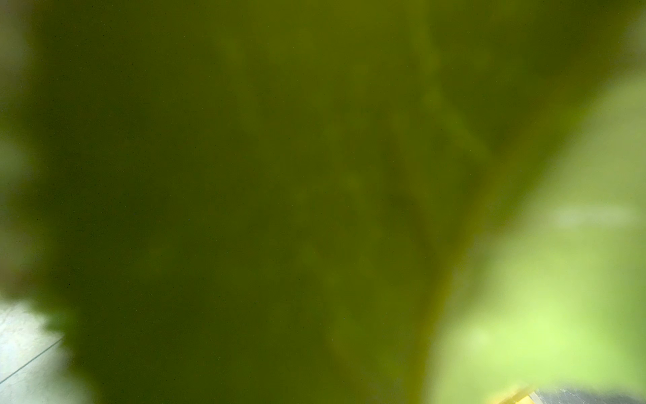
Checking: how far is the surface at column 309, row 354 from my camera right now?
=> about 0.056 metres
Depth reading at the surface at column 65, row 331?
=> about 0.043 metres
At what distance from the camera does the surface at column 282, row 384 appear?
=> about 0.056 metres
Measure how far the surface at column 309, row 354 and the surface at column 282, row 384 are from each other.
=> about 0.010 metres
